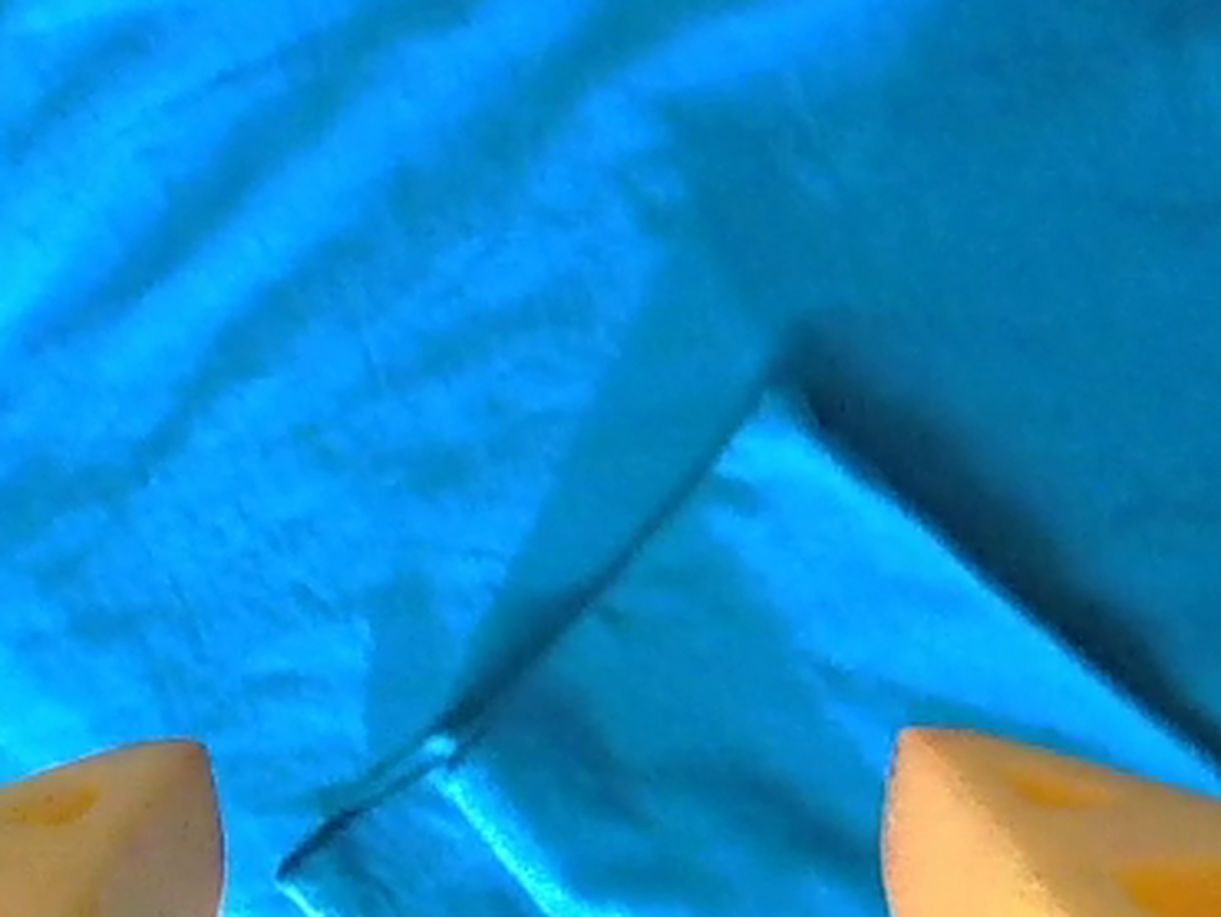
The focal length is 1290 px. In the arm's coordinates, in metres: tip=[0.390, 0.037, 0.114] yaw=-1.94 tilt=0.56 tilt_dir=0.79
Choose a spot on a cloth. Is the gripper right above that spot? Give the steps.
Cloth: pixel (760, 140)
Where the gripper would land: (896, 426)
Error right in the image ≈ -0.020 m
Error up in the image ≈ 0.037 m
Image right, in the arm's axes = (cos(yaw), sin(yaw)) = (cos(-1.94), sin(-1.94)) = (-0.361, -0.933)
Image up, in the arm's axes = (-sin(yaw), cos(yaw)) = (0.933, -0.361)
Move = error right × image right + error up × image up = -0.020 × (-0.361, -0.933) + 0.037 × (0.933, -0.361) = (0.042, 0.005) m
New position = tip + move = (0.390, 0.037) + (0.042, 0.005) = (0.432, 0.042) m
Length of the move = √(0.042² + 0.005²) = 0.042 m
Lined up (within 0.02 m)? 0.042 ≥ 0.02, so no
